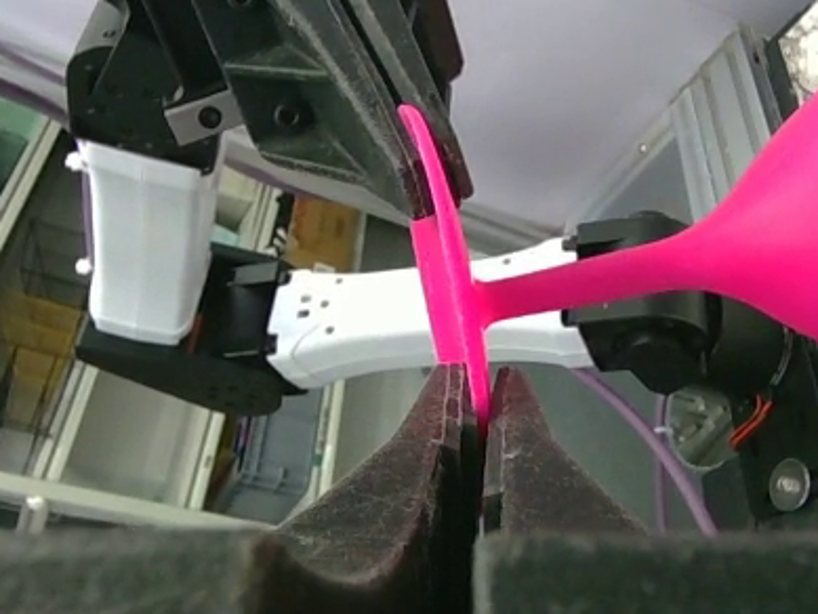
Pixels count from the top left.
- TCP approach distance the thin pink disc: 20 millimeters
- side shift to align with the thin pink disc: left by 9 millimeters
